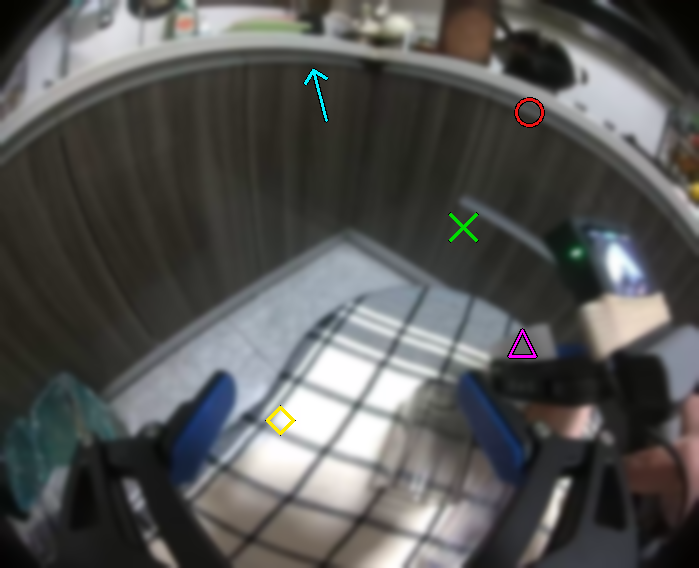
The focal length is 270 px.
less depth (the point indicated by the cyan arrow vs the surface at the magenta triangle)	The surface at the magenta triangle
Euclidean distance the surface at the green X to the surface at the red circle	41 cm
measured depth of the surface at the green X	75 cm
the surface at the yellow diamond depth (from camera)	21 cm
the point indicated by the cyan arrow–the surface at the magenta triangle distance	71 cm
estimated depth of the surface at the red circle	42 cm
